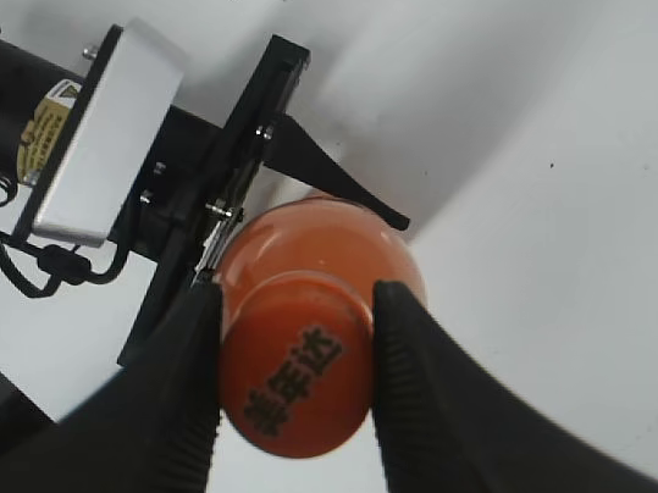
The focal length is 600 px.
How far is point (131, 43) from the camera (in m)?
0.18
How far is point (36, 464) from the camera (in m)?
0.07
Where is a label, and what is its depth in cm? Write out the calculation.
Position in the image: (40, 134)
Edge pixels: (19, 180), (66, 80)
Size in the image = √((66 - 19)² + (180 - 80)²) = 110 px
Physical size ≈ 4.7 cm
Distance from the camera = focal length · physical size / size in the image = 600 · 4.7 / 110 = 25.6 cm
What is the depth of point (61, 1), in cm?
34.8
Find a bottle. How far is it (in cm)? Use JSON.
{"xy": [298, 275], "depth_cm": 11.4}
